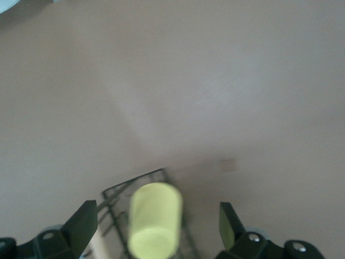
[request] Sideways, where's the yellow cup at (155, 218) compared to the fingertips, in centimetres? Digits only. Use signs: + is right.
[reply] -1
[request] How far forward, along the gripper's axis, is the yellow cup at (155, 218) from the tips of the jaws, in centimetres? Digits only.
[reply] 9
